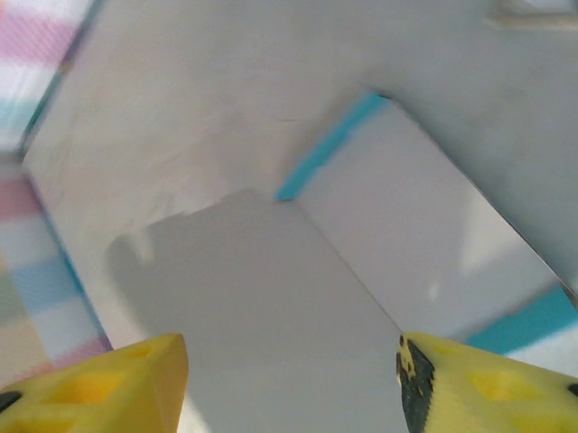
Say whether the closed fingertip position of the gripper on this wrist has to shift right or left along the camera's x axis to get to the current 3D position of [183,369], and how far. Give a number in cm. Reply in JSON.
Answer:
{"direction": "left", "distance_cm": 2.8}

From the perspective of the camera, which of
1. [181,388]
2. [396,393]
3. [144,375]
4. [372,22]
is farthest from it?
[396,393]

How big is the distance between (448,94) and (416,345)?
0.753 feet

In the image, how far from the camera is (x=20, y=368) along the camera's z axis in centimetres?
56.7

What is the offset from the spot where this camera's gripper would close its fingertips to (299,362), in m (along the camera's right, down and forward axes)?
(0.015, 0.124, 0.296)

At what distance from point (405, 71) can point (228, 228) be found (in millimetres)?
239

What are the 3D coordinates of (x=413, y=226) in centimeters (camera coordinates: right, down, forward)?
(10.5, 0.7, 29.0)

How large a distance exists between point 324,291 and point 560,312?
18.6cm

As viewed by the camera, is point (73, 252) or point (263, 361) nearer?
point (263, 361)

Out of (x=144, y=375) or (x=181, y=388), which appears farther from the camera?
(x=181, y=388)

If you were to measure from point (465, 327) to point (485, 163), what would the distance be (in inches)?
5.20

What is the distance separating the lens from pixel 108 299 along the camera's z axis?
0.585 meters

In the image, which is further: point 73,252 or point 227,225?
point 73,252

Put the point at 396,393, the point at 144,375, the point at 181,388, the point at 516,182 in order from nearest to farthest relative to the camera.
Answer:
the point at 144,375 < the point at 181,388 < the point at 516,182 < the point at 396,393

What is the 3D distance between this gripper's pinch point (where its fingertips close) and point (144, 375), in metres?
0.037

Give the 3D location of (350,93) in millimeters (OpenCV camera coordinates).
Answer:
(55, -104, 294)

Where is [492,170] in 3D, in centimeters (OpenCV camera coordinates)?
(14.8, -3.3, 25.1)

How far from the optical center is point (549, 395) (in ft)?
0.200

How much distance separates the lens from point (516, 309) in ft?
0.859

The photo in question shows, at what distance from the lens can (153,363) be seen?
74 mm

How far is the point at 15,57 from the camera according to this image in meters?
0.476

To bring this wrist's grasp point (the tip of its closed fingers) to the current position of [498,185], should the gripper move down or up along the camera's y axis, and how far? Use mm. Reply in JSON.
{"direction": "up", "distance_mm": 58}

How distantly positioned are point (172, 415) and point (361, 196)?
0.826 feet

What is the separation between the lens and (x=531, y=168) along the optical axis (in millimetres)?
239

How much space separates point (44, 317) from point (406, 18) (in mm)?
705

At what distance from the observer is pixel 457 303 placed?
284mm

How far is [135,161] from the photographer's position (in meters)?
0.469
